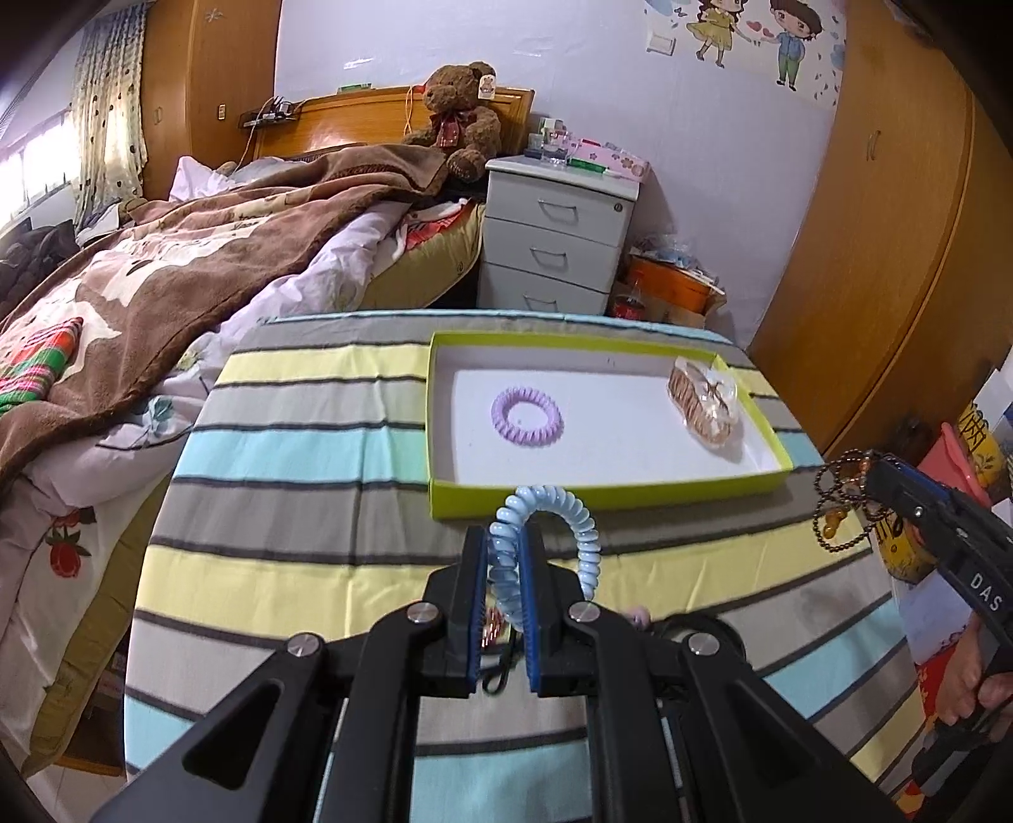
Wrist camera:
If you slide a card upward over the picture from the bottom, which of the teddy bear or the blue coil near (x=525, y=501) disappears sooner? the blue coil
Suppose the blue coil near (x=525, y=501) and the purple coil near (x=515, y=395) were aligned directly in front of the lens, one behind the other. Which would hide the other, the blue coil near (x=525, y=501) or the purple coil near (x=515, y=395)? the blue coil
